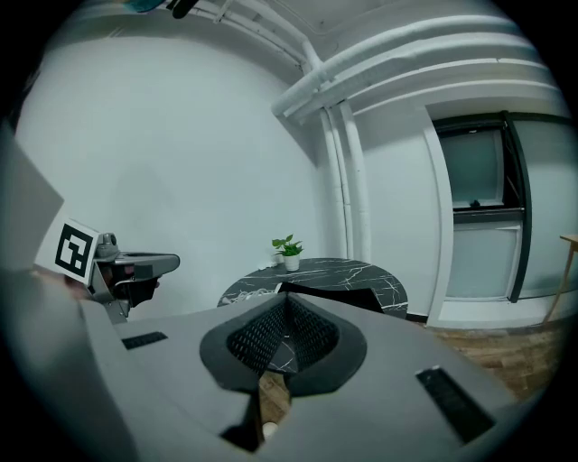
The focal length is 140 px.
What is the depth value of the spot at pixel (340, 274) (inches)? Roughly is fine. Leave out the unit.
25

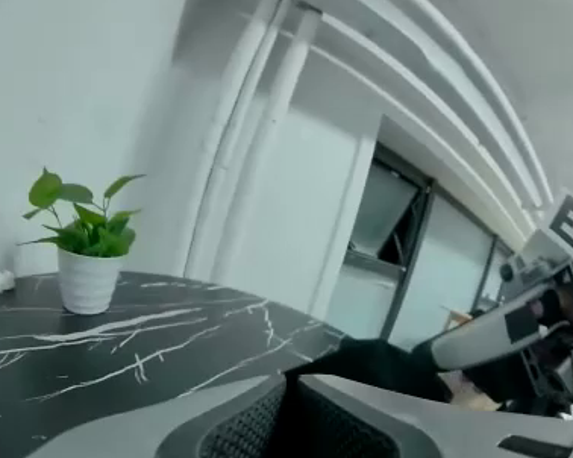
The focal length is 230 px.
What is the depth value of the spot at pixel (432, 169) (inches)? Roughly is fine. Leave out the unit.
65

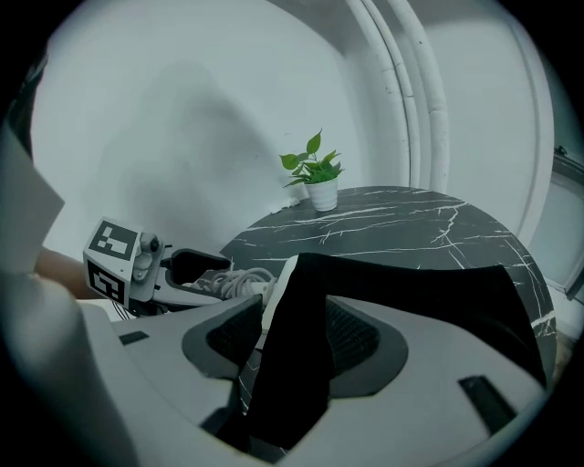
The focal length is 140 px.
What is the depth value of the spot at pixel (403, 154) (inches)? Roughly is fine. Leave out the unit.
19

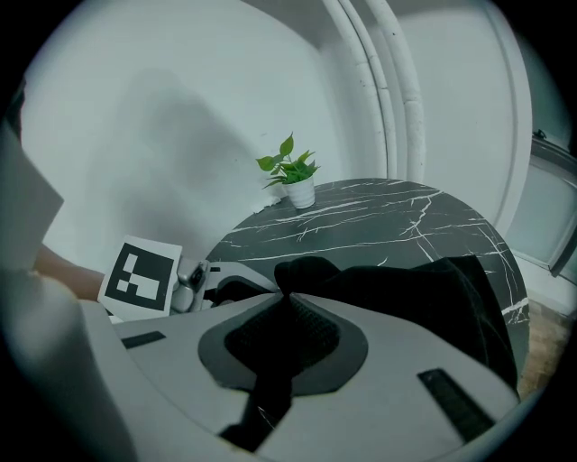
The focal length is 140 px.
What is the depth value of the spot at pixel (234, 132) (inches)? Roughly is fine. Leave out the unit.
17

